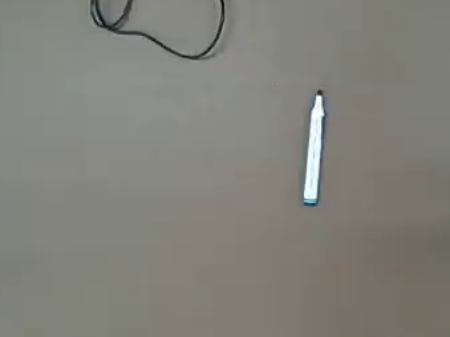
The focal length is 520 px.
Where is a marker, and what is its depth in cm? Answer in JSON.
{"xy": [312, 150], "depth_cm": 61.3}
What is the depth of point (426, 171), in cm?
60.9
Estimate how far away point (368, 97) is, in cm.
60.5
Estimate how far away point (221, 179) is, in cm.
63.3
